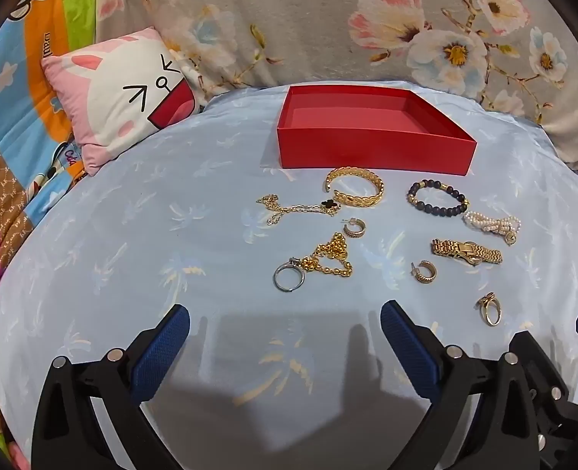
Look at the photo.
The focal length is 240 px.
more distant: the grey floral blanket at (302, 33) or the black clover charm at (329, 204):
the grey floral blanket
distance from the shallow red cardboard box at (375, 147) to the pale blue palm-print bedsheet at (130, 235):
27.2 cm
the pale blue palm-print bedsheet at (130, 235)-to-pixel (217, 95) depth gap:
35.5 cm
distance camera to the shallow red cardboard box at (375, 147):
22.8 cm
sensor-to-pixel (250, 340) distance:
12.8 cm
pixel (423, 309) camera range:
12.9 cm
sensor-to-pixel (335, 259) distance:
16.4 cm
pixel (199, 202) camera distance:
22.7 cm
